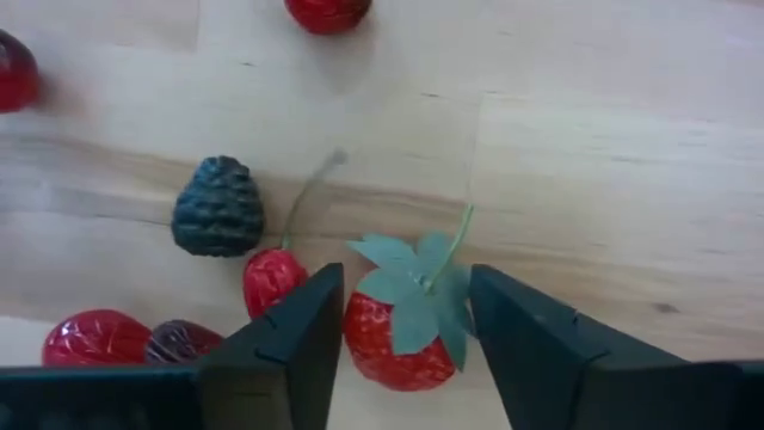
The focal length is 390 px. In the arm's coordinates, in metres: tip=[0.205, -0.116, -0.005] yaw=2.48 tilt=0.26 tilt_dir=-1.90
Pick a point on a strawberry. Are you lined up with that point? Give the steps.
Strawberry: pixel (400, 329)
Where the gripper would land: (419, 281)
Error right in the picture ≈ -0.005 m
Error up in the picture ≈ -0.011 m
Picture right, in the arm's axes = (cos(yaw), sin(yaw)) = (cos(2.48), sin(2.48)) = (-0.789, 0.614)
Picture up, in the arm's axes = (-sin(yaw), cos(yaw)) = (-0.614, -0.789)
Move = error right × picture right + error up × picture up = -0.005 × (-0.789, 0.614) + (-0.011) × (-0.614, -0.789) = (0.011, 0.006) m
Target = tip + move = (0.205, -0.116) + (0.011, 0.006) = (0.216, -0.110) m
Distance to move = √(0.011² + 0.006²) = 0.013 m
Lined up (within 0.02 m)? 0.013 < 0.02, so yes
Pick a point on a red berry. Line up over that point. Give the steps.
Red berry: pixel (273, 281)
Where the gripper would land: (419, 281)
Error right in the picture ≈ -0.039 m
Error up in the picture ≈ 0.001 m
Picture right, in the arm's axes = (cos(yaw), sin(yaw)) = (cos(2.48), sin(2.48)) = (-0.789, 0.614)
Picture up, in the arm's axes = (-sin(yaw), cos(yaw)) = (-0.614, -0.789)
Move = error right × picture right + error up × picture up = -0.039 × (-0.789, 0.614) + 0.001 × (-0.614, -0.789) = (0.030, -0.025) m
Target = tip + move = (0.205, -0.116) + (0.030, -0.025) = (0.235, -0.141) m
Distance to move = √(0.030² + (-0.025)²) = 0.039 m
Lined up before the move (within 0.02 m)? 0.039 ≥ 0.02, so no
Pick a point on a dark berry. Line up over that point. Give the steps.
Dark berry: pixel (220, 206)
Where the gripper would land: (419, 281)
Error right in the picture ≈ -0.053 m
Error up in the picture ≈ 0.022 m
Picture right, in the arm's axes = (cos(yaw), sin(yaw)) = (cos(2.48), sin(2.48)) = (-0.789, 0.614)
Picture up, in the arm's axes = (-sin(yaw), cos(yaw)) = (-0.614, -0.789)
Move = error right × picture right + error up × picture up = -0.053 × (-0.789, 0.614) + 0.022 × (-0.614, -0.789) = (0.028, -0.050) m
Target = tip + move = (0.205, -0.116) + (0.028, -0.050) = (0.233, -0.166) m
Distance to move = √(0.028² + (-0.050)²) = 0.057 m
Lined up before the move (within 0.02 m)? 0.057 ≥ 0.02, so no
